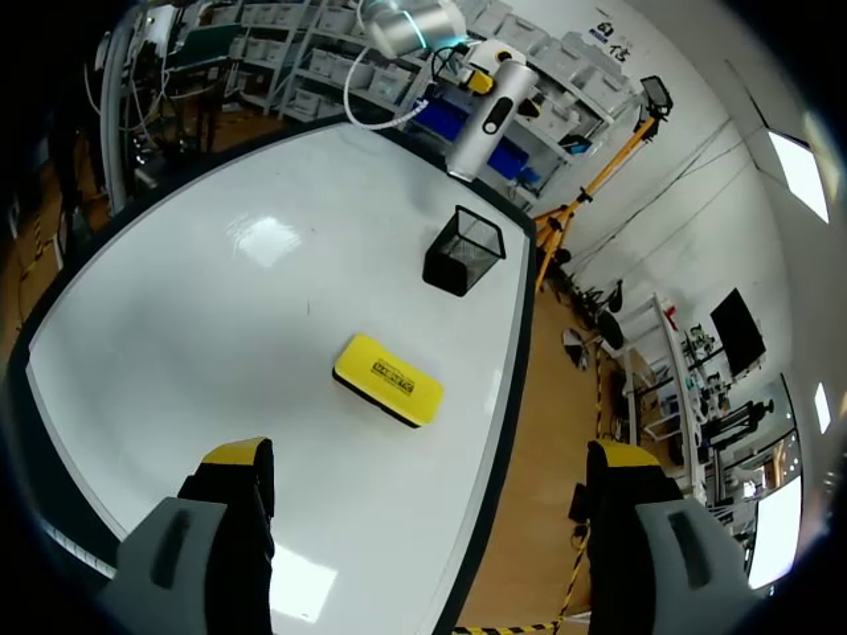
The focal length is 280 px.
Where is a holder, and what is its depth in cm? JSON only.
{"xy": [465, 253], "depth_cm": 35.3}
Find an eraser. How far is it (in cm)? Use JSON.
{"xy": [385, 379], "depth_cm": 26.6}
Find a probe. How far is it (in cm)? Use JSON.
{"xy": [492, 119], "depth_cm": 26.5}
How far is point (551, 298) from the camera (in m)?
2.205
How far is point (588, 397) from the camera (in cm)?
179.1
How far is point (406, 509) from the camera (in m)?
0.227
